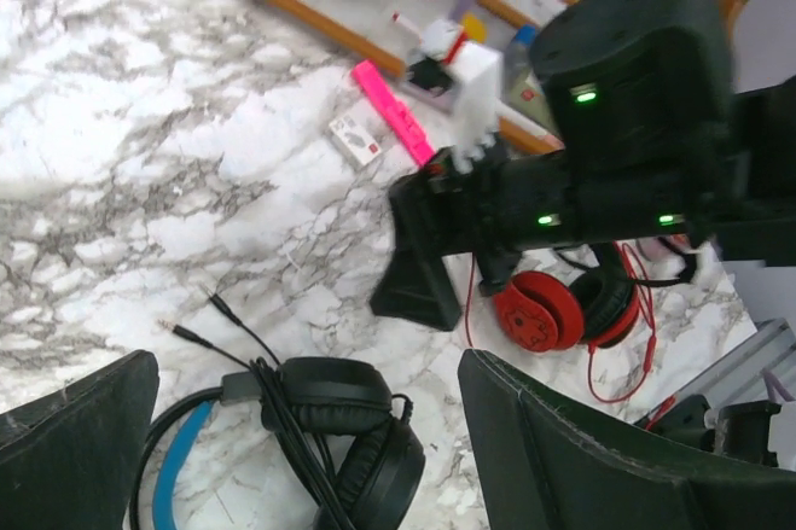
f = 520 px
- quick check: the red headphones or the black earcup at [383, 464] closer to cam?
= black earcup
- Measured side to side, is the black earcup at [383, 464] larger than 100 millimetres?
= nope
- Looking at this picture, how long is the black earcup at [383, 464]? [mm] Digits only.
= 77
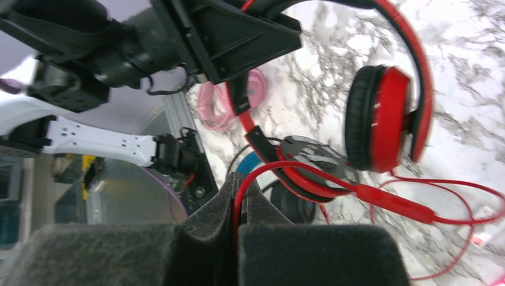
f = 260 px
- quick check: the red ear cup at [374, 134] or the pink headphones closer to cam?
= red ear cup
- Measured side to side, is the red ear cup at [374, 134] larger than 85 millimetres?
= nope
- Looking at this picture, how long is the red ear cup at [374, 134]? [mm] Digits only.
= 85
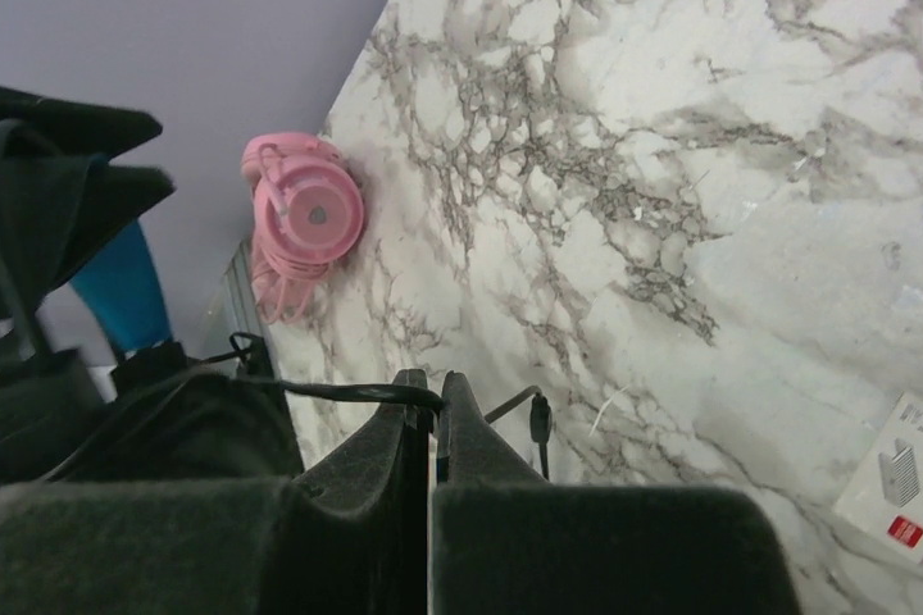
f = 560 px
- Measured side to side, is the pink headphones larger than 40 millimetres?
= yep
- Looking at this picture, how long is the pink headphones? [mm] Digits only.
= 162
